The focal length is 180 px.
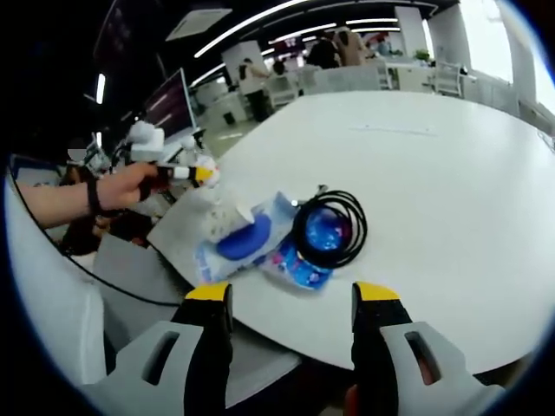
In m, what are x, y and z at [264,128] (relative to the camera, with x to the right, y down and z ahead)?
(-0.089, -0.326, 0.753)

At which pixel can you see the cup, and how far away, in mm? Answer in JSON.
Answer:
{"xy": [228, 215], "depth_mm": 280}

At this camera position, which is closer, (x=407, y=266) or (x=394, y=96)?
(x=407, y=266)

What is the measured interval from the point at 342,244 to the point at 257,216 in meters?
0.17

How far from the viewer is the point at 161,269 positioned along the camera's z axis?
33.1 centimetres

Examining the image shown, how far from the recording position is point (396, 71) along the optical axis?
189.9 cm

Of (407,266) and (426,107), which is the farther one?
(426,107)

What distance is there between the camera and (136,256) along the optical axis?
0.35 m

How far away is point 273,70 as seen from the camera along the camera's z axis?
2365 millimetres

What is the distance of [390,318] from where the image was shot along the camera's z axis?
6.1cm

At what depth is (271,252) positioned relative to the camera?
0.27 m

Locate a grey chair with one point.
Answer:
(130, 260)

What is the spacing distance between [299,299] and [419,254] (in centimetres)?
17.5

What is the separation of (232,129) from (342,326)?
4.20 metres

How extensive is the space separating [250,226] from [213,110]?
183.43 inches

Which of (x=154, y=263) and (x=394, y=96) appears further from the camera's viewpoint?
(x=394, y=96)

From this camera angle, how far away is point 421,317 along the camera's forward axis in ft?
0.45

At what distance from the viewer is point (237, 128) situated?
3.64 metres

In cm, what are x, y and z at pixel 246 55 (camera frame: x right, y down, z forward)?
(-92.5, -355.2, 326.6)
